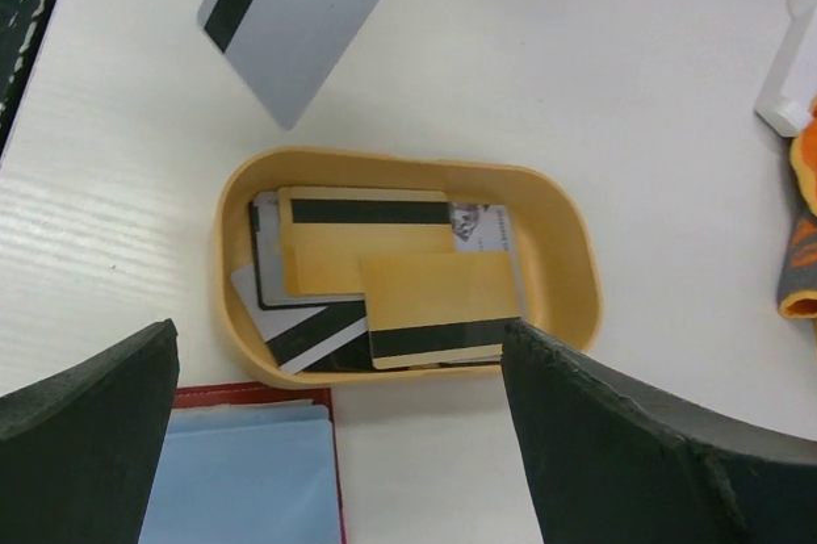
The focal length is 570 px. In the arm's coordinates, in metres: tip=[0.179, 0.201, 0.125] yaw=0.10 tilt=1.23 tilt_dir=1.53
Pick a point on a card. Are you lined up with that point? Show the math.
Card: at (441, 297)
Where the gripper would land if lowered vertically: (263, 372)
Gap right in the picture ≈ 0.092 m
Gap up in the picture ≈ 0.043 m
Picture right, in the arm's axes = (cos(yaw), sin(yaw)) = (cos(0.10), sin(0.10)) = (0.995, 0.100)
Picture up, in the arm's axes = (-sin(yaw), cos(yaw)) = (-0.100, 0.995)
Move = gap right × picture right + gap up × picture up = 0.092 × (0.995, 0.100) + 0.043 × (-0.100, 0.995) = (0.087, 0.052) m
Goal = tip + move = (0.179, 0.201) + (0.087, 0.052) = (0.266, 0.253) m
Length of the move = √(0.087² + 0.052²) = 0.101 m
Lined up (within 0.02 m)? 0.101 ≥ 0.02, so no
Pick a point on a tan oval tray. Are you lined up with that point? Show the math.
Tan oval tray: at (553, 242)
Where the gripper would land if lowered vertically: (263, 372)
Gap right in the picture ≈ 0.158 m
Gap up in the picture ≈ 0.078 m
Picture right, in the arm's axes = (cos(yaw), sin(yaw)) = (cos(0.10), sin(0.10)) = (0.995, 0.100)
Picture up, in the arm's axes = (-sin(yaw), cos(yaw)) = (-0.100, 0.995)
Move = gap right × picture right + gap up × picture up = 0.158 × (0.995, 0.100) + 0.078 × (-0.100, 0.995) = (0.149, 0.093) m
Goal = tip + move = (0.179, 0.201) + (0.149, 0.093) = (0.328, 0.294) m
Length of the move = √(0.149² + 0.093²) = 0.176 m
Lined up (within 0.02 m)? 0.176 ≥ 0.02, so no
